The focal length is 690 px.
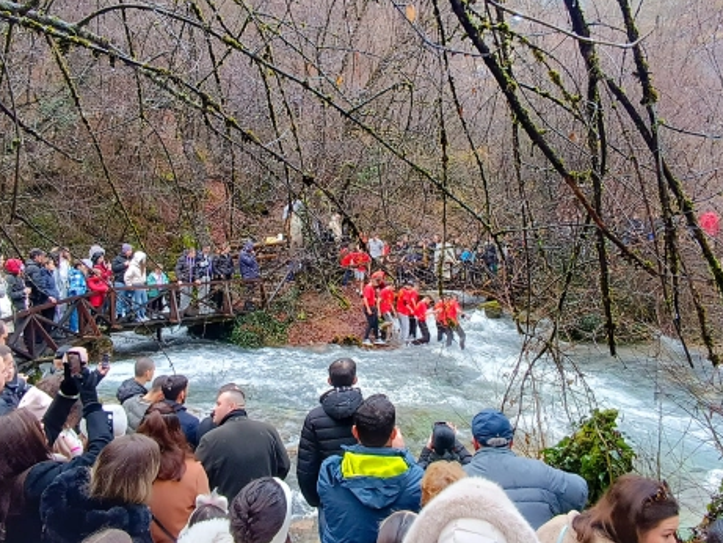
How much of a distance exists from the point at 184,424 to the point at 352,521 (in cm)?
137

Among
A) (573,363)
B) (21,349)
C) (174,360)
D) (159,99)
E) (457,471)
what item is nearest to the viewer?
(573,363)

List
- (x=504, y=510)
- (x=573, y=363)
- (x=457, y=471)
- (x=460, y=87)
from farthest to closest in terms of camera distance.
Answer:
(x=460, y=87) → (x=457, y=471) → (x=573, y=363) → (x=504, y=510)

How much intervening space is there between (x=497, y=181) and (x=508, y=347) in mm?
7947

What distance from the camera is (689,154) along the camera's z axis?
21.2 ft

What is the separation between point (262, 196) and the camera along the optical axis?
4.80 meters

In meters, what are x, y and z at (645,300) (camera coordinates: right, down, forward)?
(2.13, 0.21, 5.15)

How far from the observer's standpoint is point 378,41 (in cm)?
415

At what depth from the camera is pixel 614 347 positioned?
1.81m

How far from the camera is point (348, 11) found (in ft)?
7.88

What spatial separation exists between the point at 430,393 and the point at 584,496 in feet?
26.1

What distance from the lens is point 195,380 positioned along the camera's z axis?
430 inches

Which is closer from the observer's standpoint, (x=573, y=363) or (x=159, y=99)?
(x=573, y=363)

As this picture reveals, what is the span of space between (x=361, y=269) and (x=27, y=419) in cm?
193

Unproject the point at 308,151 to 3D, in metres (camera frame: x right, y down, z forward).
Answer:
(-0.57, -1.28, 7.28)

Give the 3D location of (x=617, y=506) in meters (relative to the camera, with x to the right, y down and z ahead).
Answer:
(0.80, 0.73, 2.20)

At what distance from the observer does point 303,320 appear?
14.2 metres

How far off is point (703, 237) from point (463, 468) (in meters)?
1.75

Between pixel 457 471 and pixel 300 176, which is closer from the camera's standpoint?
pixel 300 176

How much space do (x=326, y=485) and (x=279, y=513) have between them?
0.90m

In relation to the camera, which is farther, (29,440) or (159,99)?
(159,99)

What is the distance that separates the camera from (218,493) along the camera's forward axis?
3283 millimetres

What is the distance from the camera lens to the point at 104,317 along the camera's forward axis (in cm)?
1143
